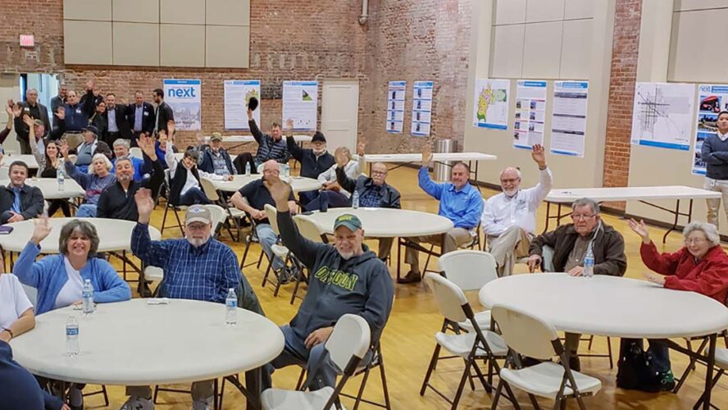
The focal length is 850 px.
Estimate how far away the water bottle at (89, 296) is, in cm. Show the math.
Edge pixels: (88, 279), (89, 313)
Real size ≈ 17.7 cm
Size in pixels = √((89 - 88)² + (313 - 279)²) = 34 px
Depth = focal length · real size / size in pixels = 850 · 17.7 / 34 = 442.5 cm
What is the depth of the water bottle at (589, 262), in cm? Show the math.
Edge pixels: (590, 243), (589, 276)
Real size ≈ 21.3 cm
Size in pixels = √((590 - 589)² + (276 - 243)²) = 33 px
Depth = focal length · real size / size in pixels = 850 · 21.3 / 33 = 548.6 cm
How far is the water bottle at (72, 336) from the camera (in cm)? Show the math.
Edge pixels: (72, 316), (72, 355)
Real size ≈ 17.4 cm
Size in pixels = 355 - 316 = 39 px
Depth = focal length · real size / size in pixels = 850 · 17.4 / 39 = 379.2 cm
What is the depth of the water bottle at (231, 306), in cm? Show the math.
Edge pixels: (231, 288), (232, 325)
Real size ≈ 18.5 cm
Size in pixels = √((232 - 231)² + (325 - 288)²) = 37 px
Depth = focal length · real size / size in pixels = 850 · 18.5 / 37 = 425.0 cm
